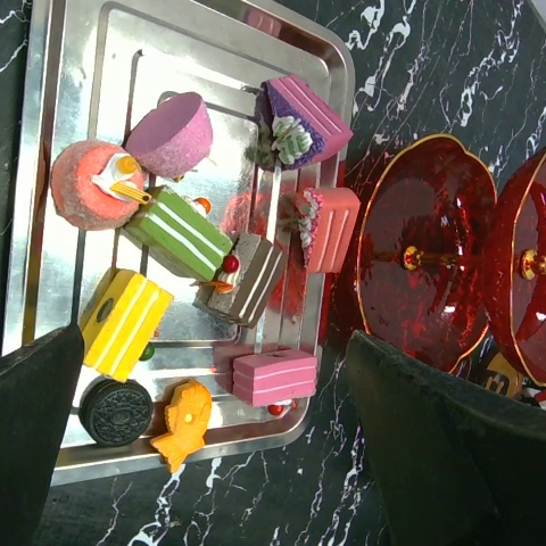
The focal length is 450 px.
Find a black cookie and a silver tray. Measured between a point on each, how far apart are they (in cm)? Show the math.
Black cookie: pixel (115, 414), depth ≈ 29.1 cm
Silver tray: pixel (107, 59), depth ≈ 28.0 cm
Difference in the image plane ≈ 22.7 cm
Depth difference = 29.1 - 28.0 = 1.1 cm
Straight-line distance = sqrt(difference in the image plane^2 + depth difference^2) = sqrt(22.7^2 + 1.1^2) = 22.7 cm
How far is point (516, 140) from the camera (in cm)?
55.3
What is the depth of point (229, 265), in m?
0.318
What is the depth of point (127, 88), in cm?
28.9
